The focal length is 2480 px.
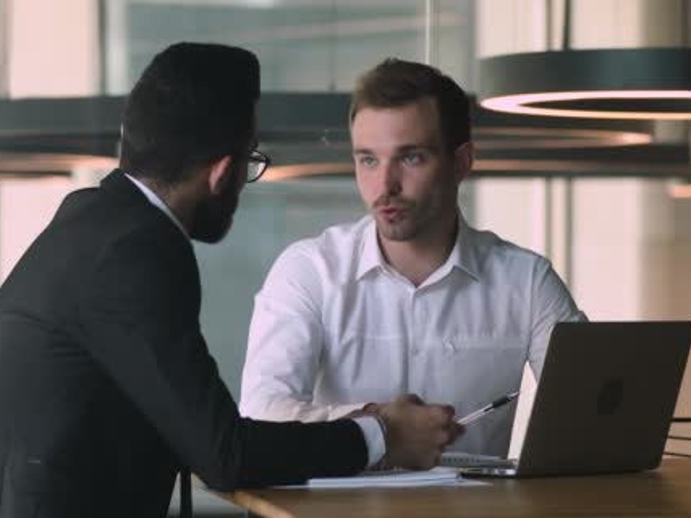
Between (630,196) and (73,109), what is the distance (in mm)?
2171

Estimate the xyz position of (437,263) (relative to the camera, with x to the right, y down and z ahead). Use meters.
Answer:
(0.20, 0.01, 5.34)

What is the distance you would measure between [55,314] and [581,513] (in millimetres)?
870

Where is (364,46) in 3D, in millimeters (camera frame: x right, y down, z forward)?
(68, -744, 8672)

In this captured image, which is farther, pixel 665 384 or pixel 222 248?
pixel 222 248

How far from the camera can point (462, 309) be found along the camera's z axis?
17.6ft

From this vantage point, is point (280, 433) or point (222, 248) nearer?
point (280, 433)

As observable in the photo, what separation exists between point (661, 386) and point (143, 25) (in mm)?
4333

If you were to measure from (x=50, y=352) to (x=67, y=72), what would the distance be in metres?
4.57

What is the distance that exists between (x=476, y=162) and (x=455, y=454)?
3.78 m

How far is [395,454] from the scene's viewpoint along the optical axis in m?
4.10

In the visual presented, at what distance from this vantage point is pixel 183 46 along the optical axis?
403 centimetres

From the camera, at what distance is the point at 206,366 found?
3767 mm

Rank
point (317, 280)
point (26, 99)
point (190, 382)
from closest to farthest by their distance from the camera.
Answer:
point (190, 382), point (317, 280), point (26, 99)

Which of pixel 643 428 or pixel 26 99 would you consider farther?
pixel 26 99

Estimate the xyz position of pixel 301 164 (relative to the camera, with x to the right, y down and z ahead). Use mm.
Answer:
(-149, -323, 8457)

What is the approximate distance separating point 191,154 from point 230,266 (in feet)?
14.8

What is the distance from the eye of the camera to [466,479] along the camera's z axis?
13.9 ft

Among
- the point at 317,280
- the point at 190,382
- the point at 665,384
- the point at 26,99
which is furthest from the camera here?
the point at 26,99

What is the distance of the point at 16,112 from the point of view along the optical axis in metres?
8.25

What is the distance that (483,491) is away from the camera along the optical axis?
13.3ft

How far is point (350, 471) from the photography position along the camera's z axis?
402cm

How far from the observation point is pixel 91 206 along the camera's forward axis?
398 cm
